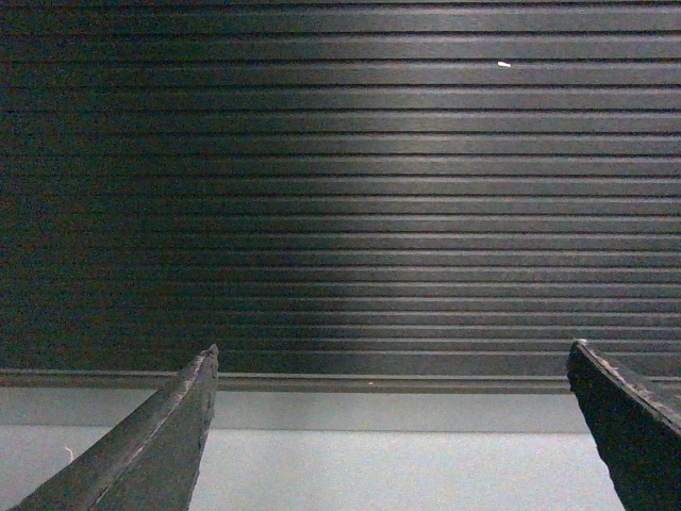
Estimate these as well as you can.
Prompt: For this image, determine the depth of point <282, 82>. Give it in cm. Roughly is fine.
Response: 41

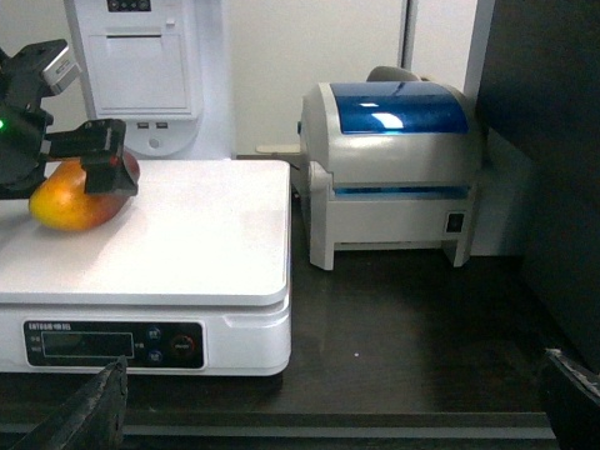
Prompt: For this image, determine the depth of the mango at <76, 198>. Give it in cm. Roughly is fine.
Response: 41

